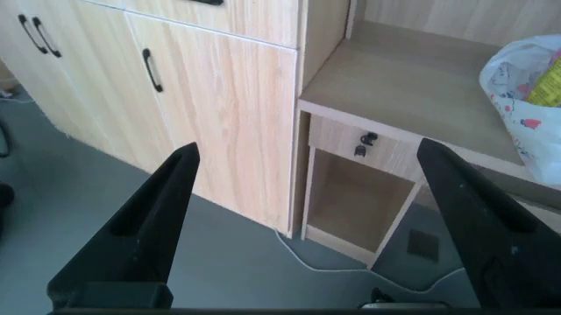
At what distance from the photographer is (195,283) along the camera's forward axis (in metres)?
0.992

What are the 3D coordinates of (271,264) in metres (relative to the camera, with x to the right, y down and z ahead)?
(-0.033, 0.364, 1.049)

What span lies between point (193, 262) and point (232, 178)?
35.5 cm

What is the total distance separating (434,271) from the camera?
103.1 cm

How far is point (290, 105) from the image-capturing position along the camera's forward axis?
0.641m

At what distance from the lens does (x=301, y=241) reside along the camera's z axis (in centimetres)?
110.8

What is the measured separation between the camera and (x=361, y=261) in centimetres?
104.1

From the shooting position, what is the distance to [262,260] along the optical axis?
1.056m

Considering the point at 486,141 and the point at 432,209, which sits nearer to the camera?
the point at 486,141

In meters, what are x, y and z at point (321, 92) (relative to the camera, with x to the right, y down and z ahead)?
(0.092, -0.163, 0.638)

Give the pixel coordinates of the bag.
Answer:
(526, 83)

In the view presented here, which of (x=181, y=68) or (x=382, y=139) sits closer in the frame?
(x=382, y=139)

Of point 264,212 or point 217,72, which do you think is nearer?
point 217,72

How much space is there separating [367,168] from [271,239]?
484mm

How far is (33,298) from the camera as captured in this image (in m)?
0.940

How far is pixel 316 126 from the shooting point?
0.663 meters

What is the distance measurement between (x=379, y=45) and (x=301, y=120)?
1.049 feet

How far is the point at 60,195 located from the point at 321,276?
3.613 feet
